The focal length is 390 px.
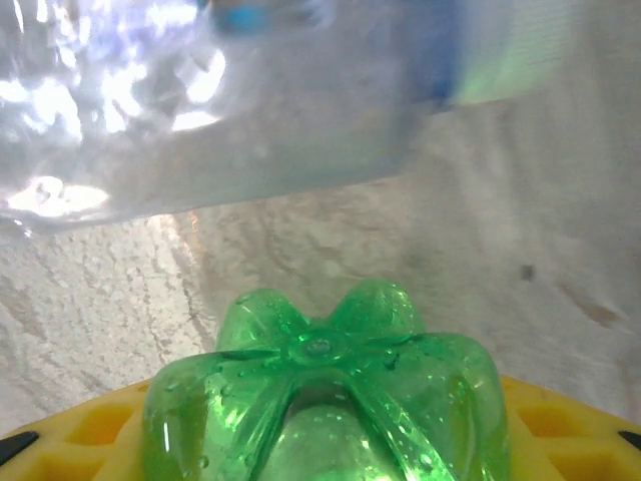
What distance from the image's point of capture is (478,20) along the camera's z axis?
0.316ft

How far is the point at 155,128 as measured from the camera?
0.328ft

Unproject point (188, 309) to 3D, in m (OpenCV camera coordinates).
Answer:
(-0.039, 0.020, 0.115)

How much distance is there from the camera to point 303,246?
0.363 ft

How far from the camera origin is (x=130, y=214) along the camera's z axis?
4.18 inches

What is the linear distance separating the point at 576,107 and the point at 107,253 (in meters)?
0.13

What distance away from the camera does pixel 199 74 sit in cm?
9.7

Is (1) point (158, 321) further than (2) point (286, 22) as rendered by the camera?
Yes

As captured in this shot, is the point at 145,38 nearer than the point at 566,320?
Yes

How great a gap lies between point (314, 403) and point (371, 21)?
88 mm

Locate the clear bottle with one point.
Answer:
(201,100)

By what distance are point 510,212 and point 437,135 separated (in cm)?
3.0

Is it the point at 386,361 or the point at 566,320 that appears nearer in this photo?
the point at 386,361

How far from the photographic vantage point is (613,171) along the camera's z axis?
106mm

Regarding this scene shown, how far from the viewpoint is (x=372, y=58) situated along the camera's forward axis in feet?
0.32

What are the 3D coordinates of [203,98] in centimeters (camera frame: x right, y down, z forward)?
(-3.0, -3.6, 9.9)

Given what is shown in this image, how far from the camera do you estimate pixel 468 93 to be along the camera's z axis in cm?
10.0
